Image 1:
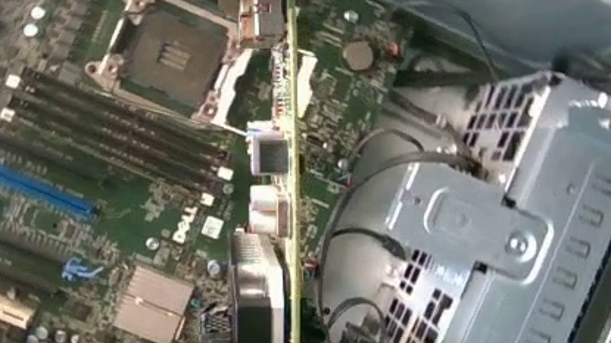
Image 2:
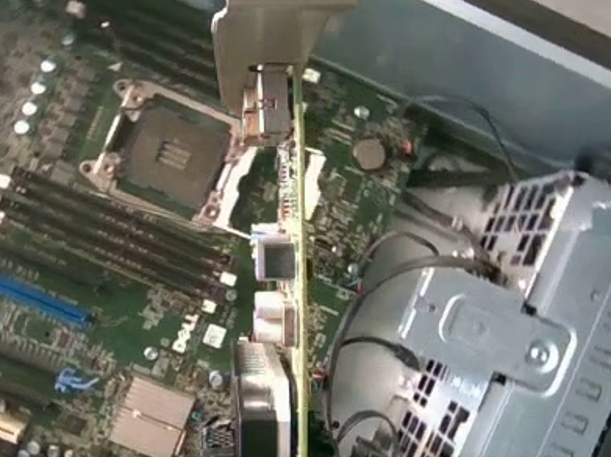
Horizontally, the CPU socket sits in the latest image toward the left.
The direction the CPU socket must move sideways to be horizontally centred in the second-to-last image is right.
